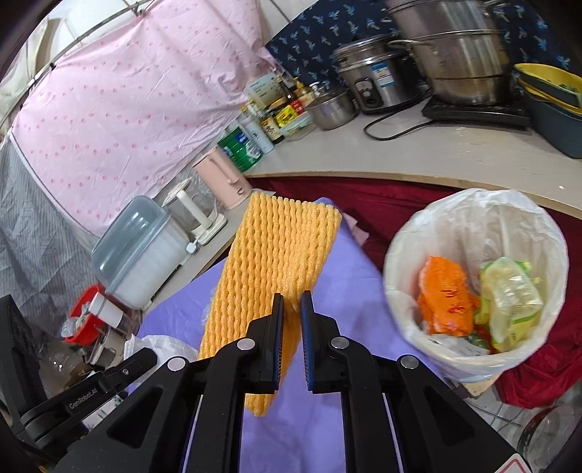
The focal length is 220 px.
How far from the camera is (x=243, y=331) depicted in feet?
0.426

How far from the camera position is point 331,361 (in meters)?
0.073

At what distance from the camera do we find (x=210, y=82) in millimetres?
831

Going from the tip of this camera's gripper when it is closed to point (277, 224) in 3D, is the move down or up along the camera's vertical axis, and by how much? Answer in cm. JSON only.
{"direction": "up", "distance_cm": 4.9}

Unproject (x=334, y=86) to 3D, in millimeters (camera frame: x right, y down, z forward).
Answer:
(216, -826, 949)

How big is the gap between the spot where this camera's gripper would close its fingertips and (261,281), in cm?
2.6

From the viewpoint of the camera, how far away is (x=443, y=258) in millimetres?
312

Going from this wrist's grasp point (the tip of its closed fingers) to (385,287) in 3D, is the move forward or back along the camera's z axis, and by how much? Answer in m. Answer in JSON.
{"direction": "forward", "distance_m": 0.129}

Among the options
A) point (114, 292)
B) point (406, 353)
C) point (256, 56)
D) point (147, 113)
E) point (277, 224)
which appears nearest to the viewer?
point (277, 224)

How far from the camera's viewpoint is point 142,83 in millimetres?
622

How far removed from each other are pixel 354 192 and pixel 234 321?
56.6 cm

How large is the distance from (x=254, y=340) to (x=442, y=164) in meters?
0.409

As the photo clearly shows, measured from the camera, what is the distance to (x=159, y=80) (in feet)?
2.190

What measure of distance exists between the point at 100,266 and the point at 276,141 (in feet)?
3.130

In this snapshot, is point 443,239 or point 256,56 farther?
point 256,56

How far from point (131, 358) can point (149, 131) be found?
37.87 inches

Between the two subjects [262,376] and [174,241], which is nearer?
[262,376]

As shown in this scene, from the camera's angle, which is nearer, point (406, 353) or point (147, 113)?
point (406, 353)

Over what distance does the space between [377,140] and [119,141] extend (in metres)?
0.965

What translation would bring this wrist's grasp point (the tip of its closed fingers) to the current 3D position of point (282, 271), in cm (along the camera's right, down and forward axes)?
(-0.8, -2.0, 0.8)

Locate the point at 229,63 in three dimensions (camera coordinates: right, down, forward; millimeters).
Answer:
(-317, -906, 823)

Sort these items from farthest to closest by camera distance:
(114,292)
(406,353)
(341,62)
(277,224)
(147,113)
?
(147,113) > (114,292) > (341,62) > (406,353) > (277,224)

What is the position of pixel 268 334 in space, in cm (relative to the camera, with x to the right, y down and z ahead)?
(-1.0, 3.7, 8.6)

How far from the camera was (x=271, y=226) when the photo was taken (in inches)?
5.75

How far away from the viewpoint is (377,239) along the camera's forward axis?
747 millimetres

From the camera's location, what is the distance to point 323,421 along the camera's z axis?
0.659ft

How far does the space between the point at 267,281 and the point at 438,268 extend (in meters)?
0.299
